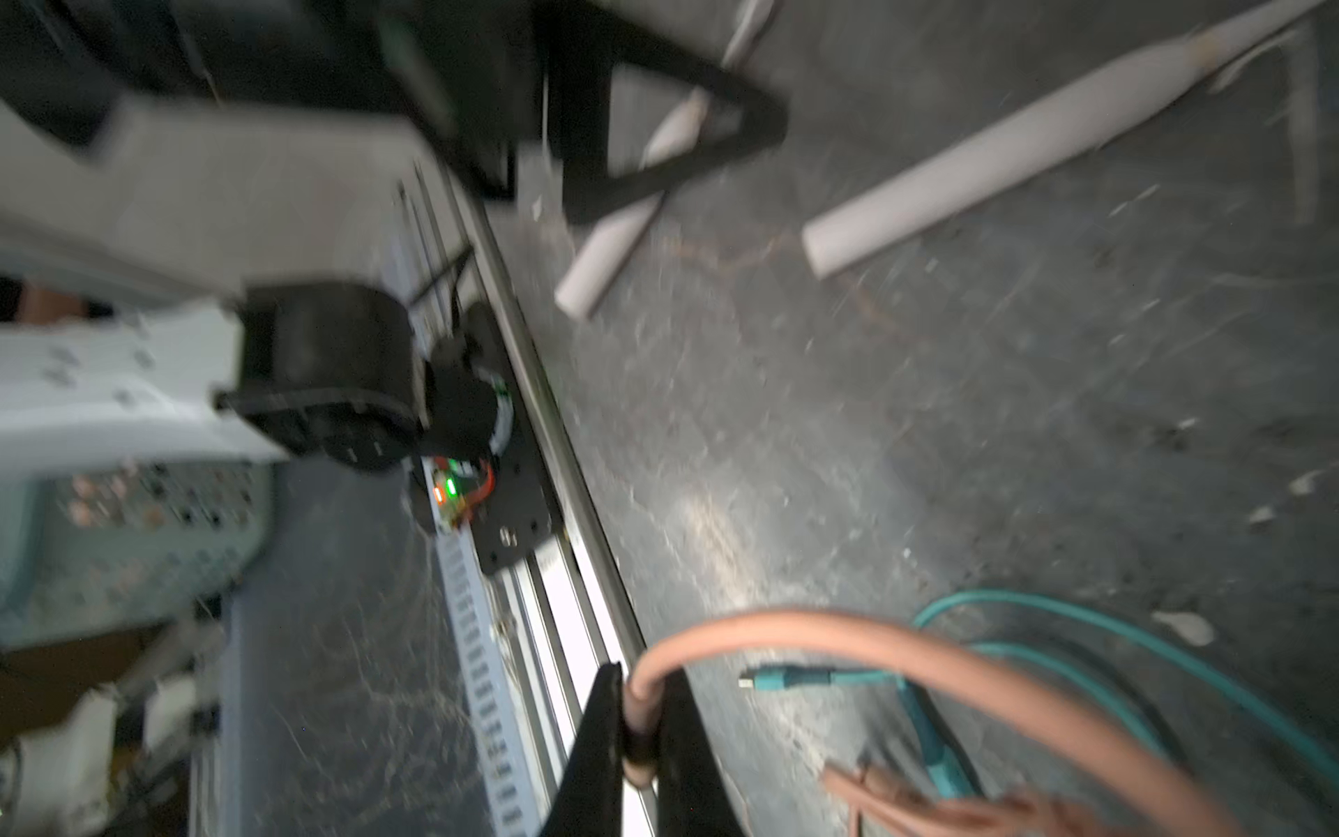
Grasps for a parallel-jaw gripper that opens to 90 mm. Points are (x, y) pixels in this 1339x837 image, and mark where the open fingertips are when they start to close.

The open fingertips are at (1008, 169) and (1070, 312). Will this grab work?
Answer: No

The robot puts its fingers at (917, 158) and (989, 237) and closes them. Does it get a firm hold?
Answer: Yes

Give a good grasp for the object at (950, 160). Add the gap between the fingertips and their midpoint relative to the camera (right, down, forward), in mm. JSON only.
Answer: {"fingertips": [[945, 146], [999, 229]], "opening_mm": 47, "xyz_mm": [143, -95, 204]}

